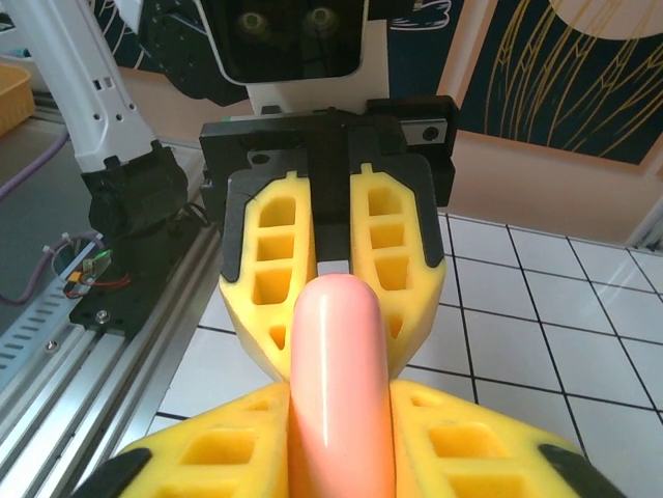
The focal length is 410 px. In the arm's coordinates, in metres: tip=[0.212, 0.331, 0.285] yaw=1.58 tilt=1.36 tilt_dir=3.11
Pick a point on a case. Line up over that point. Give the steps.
Case: pixel (340, 384)
Spot straight below the gripper: (340, 404)
Offset right in the image ≈ -0.002 m
Offset up in the image ≈ -0.004 m
Image right, in the arm's axes = (cos(yaw), sin(yaw)) = (cos(1.58), sin(1.58)) = (-0.009, 1.000)
Image up, in the arm's axes = (-sin(yaw), cos(yaw)) = (-1.000, -0.009)
Move = offset right * image right + offset up * image up = -0.002 * (-0.009, 1.000) + (-0.004) * (-1.000, -0.009) = (0.004, -0.002) m
New position = tip + move = (0.212, 0.331) + (0.004, -0.002) = (0.216, 0.329) m
Distance to move = sqrt(0.004^2 + (-0.002)^2) = 0.004 m
Lined up before the move (within 0.02 m)? 0.004 < 0.02, so yes
